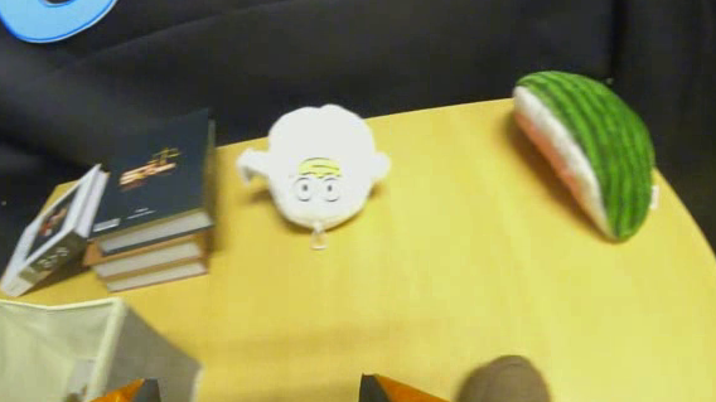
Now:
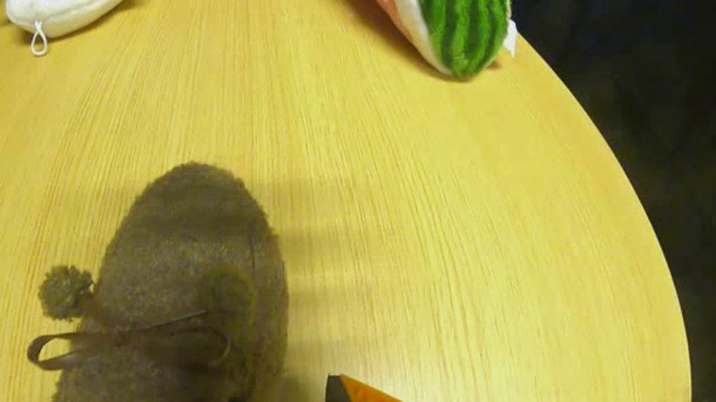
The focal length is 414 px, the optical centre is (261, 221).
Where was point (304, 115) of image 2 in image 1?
[542, 294]
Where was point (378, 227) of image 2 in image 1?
[592, 364]
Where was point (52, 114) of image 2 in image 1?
[367, 306]
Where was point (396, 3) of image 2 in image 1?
[583, 194]
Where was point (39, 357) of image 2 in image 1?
out of view
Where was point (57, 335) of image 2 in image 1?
out of view
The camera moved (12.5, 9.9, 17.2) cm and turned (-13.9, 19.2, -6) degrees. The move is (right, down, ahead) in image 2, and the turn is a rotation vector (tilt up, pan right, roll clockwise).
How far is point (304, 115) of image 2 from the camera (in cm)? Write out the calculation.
In image 1: (542, 294)
Lens distortion: too large to triangulate
Depth ≈ 28.3 cm
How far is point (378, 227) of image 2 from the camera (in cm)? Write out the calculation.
In image 1: (592, 364)
Lens distortion: too large to triangulate
Depth ≈ 23.2 cm
